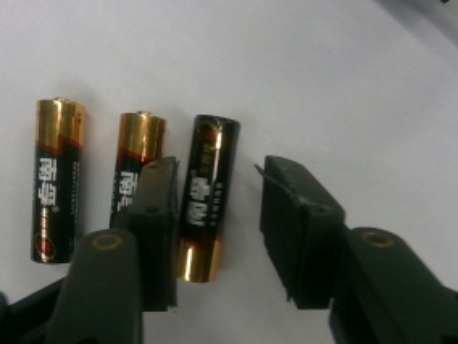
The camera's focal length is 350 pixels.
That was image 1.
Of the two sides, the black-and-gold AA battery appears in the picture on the left.
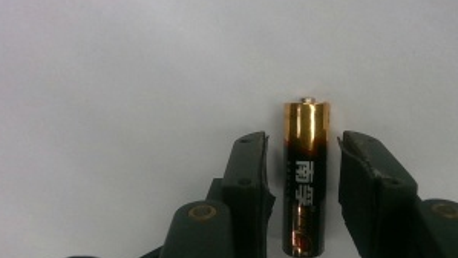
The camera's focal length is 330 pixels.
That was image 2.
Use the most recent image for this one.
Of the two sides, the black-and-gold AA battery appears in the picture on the right.
